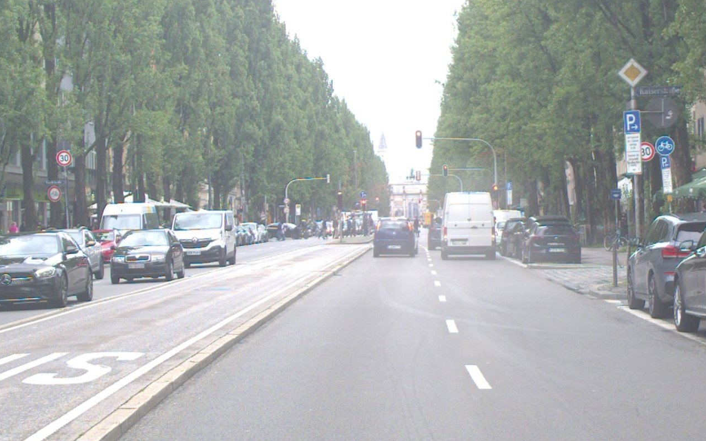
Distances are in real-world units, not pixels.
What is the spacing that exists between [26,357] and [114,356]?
939 mm

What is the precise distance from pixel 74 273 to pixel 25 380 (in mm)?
18641

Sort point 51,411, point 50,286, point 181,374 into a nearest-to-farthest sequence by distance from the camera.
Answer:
point 51,411, point 181,374, point 50,286

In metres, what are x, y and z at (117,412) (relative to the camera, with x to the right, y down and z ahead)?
(-1.75, 1.42, 14.12)

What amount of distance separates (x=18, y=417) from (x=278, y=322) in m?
13.9

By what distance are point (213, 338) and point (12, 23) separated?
161ft

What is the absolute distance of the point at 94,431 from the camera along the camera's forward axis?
12.7 m

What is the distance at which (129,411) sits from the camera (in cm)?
1419

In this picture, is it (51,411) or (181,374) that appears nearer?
(51,411)

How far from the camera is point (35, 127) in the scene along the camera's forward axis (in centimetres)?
7797

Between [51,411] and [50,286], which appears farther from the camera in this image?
[50,286]

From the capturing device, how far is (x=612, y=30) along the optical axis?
2780 inches

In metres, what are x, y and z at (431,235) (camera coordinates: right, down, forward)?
(3.12, 0.60, 75.64)

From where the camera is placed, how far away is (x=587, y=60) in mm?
78043

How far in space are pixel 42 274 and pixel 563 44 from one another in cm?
4597

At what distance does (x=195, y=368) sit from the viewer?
1812cm

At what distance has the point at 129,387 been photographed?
52.9 ft

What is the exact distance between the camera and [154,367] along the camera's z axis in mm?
18048

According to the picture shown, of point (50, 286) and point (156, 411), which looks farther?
point (50, 286)

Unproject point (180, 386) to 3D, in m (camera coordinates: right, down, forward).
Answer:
(-1.48, 1.42, 16.25)

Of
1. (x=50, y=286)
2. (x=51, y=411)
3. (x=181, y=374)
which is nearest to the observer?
(x=51, y=411)

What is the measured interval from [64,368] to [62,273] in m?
16.9

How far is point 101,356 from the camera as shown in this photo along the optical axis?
19.7 m
